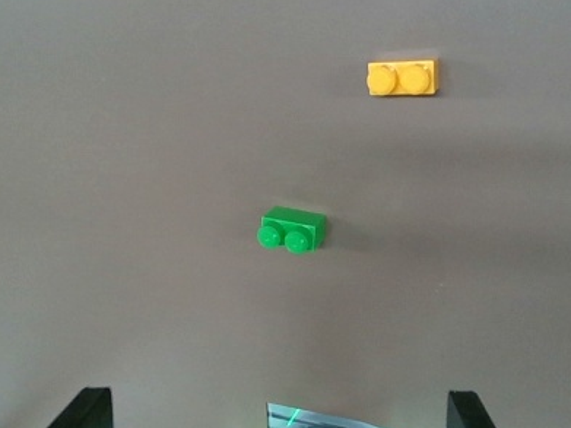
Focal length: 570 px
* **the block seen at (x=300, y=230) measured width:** 7 cm
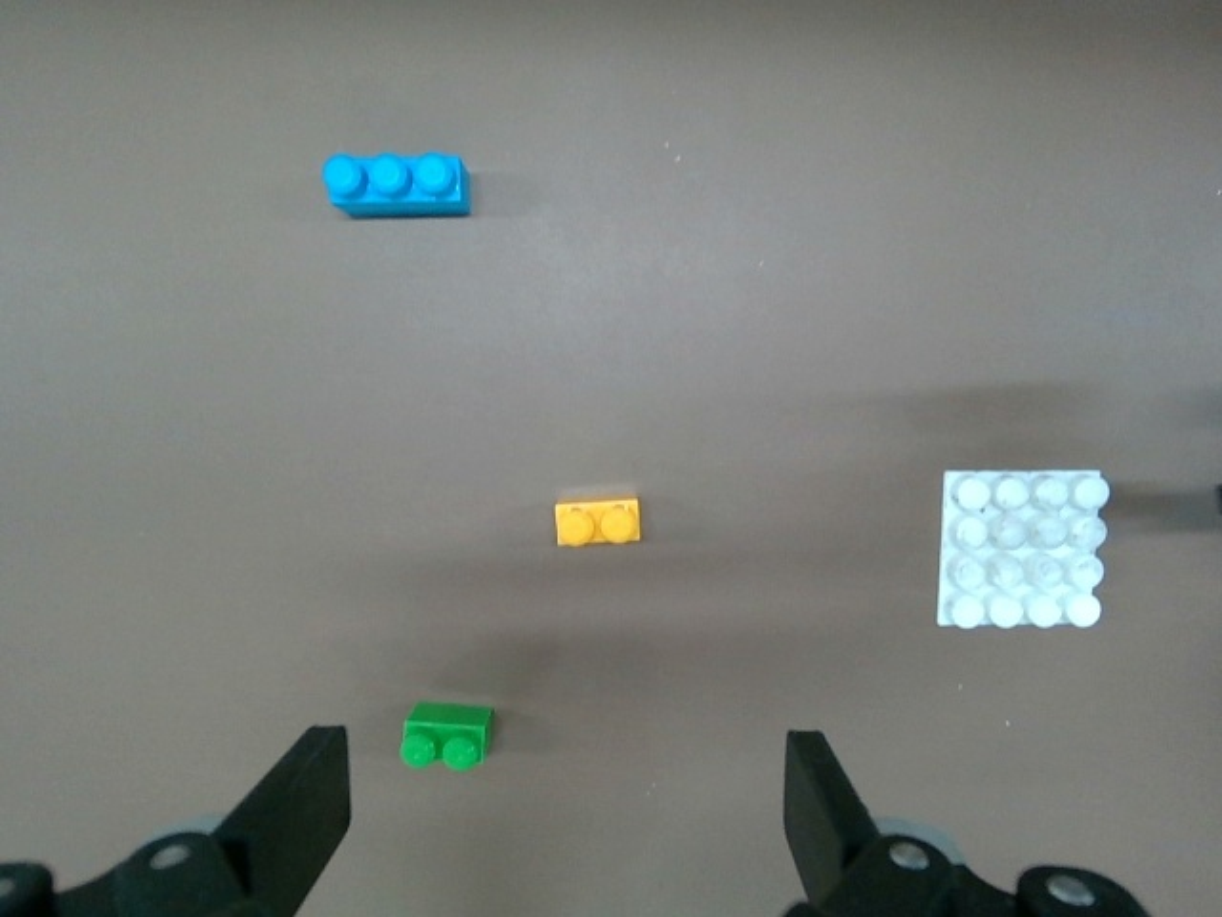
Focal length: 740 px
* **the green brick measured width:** 7 cm
